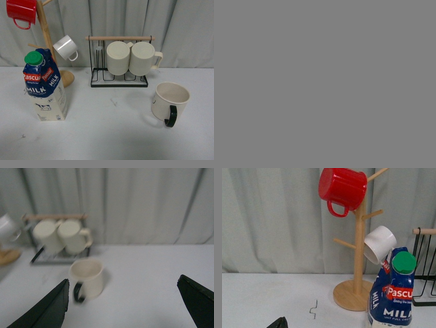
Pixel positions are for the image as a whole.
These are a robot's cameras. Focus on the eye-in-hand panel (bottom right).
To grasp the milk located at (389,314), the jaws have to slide right.
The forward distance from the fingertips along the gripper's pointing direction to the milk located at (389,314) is 148 millimetres.
